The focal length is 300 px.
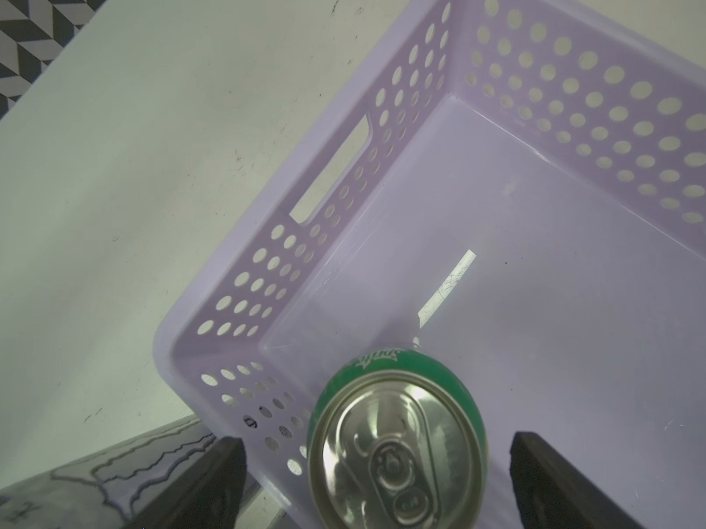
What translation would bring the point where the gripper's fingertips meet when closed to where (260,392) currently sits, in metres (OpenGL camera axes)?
(-0.062, -0.021, -0.089)

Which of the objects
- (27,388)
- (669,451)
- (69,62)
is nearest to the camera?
(669,451)

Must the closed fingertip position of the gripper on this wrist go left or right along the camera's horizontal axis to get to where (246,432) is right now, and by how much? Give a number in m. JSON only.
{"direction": "left", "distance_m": 0.058}

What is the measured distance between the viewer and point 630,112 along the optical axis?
0.16m

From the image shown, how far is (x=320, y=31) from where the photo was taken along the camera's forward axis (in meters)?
0.26

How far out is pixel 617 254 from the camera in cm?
19.4

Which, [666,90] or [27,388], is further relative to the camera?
[27,388]

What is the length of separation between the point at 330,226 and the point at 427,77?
108 millimetres

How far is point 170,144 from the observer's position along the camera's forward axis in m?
0.25

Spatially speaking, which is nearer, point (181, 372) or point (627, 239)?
point (181, 372)

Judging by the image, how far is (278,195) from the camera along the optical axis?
0.492 feet

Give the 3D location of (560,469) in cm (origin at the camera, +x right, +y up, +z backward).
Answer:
(5.0, -4.6, -7.0)

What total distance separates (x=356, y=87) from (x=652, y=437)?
0.26 metres

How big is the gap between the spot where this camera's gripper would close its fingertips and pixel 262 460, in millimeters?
74

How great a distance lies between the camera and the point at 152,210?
24.4cm

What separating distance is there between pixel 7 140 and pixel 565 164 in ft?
1.53

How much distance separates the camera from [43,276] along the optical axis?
0.24m

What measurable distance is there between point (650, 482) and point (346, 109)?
0.27 m

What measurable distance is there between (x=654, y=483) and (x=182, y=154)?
1.284 ft

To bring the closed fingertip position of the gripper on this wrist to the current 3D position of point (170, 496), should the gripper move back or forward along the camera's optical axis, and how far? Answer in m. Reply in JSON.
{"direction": "back", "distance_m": 0.025}

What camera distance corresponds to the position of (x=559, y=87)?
0.567 feet

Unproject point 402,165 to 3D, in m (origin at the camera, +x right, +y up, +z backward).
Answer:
(0.037, 0.068, -0.221)

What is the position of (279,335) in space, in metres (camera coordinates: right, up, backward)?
(-0.052, -0.048, -0.210)

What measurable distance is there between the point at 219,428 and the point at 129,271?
0.536 ft

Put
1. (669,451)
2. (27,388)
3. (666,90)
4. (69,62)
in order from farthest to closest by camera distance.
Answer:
1. (69,62)
2. (27,388)
3. (669,451)
4. (666,90)

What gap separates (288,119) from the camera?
0.799 ft

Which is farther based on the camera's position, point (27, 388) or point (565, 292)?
point (27, 388)
